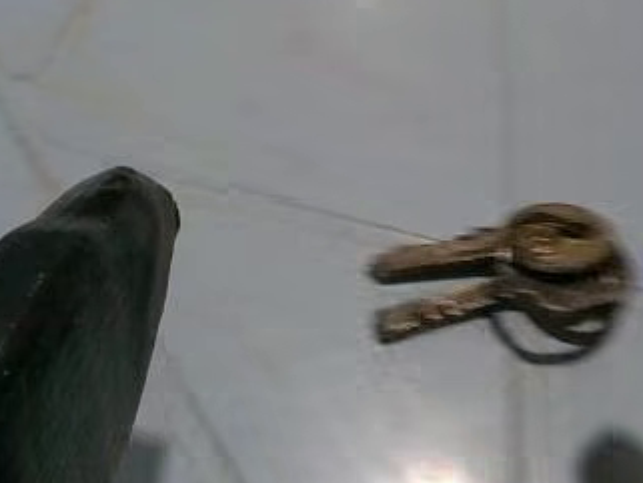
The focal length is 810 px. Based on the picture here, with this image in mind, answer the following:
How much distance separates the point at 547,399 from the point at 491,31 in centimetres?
10.1

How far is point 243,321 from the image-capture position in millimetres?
152

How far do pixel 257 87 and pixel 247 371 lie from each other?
74mm

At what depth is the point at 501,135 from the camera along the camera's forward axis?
18.0cm

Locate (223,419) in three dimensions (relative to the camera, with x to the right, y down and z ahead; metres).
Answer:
(-0.017, 0.030, 0.140)

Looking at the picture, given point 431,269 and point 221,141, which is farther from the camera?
point 221,141

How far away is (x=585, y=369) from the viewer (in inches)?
5.73

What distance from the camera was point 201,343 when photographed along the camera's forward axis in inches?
5.87

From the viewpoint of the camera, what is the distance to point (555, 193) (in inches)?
6.66

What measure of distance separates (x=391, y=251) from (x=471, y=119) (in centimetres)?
4.2

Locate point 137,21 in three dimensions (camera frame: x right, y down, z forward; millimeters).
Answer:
(-48, -57, 205)

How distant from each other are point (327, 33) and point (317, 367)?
94 millimetres

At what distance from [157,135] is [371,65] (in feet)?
0.179

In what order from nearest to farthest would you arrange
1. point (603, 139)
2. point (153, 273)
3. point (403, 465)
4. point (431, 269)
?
1. point (153, 273)
2. point (403, 465)
3. point (431, 269)
4. point (603, 139)

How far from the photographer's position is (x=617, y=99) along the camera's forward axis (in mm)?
187

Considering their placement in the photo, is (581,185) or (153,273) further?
(581,185)

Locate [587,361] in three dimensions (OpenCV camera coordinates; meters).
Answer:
(0.048, 0.022, 0.146)

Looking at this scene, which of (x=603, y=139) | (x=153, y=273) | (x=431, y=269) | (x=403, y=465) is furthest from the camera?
(x=603, y=139)

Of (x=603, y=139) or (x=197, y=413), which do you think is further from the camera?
(x=603, y=139)

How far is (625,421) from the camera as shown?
140mm

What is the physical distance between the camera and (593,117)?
183mm

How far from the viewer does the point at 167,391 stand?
144 mm
